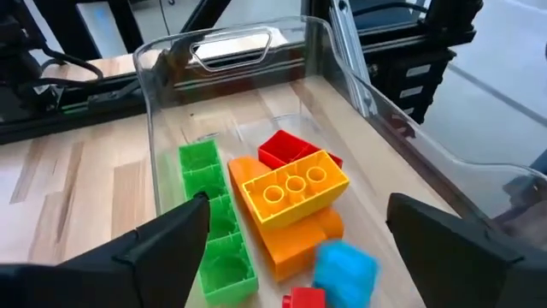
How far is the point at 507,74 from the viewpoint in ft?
6.163

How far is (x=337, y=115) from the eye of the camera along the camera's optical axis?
1.066 ft

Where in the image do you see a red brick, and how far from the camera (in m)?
(286, 148), 0.231 m

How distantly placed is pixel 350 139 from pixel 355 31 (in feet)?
0.441

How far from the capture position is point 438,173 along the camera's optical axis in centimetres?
25.7

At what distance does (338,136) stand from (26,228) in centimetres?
29.4

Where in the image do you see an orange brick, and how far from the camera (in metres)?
(295,188), 0.182 metres

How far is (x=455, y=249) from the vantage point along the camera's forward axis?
0.072m

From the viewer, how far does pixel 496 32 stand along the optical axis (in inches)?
85.87

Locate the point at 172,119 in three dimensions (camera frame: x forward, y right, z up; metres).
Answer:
(0.326, -0.122, 0.044)

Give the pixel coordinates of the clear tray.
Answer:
(249, 51)

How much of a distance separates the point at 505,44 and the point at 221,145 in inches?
105.03

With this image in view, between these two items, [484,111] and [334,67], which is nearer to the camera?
[334,67]

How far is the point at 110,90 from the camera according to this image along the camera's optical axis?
13.53 inches

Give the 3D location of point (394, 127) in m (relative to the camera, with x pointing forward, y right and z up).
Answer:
(0.300, 0.128, 0.031)

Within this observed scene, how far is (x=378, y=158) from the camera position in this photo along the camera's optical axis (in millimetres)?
274

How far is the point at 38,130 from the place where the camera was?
305mm

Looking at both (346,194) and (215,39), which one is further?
(215,39)

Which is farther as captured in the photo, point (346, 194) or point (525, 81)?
point (525, 81)

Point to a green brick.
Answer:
[209,215]

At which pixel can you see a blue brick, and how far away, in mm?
(344,265), 155 mm

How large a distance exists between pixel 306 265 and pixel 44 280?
0.170 m
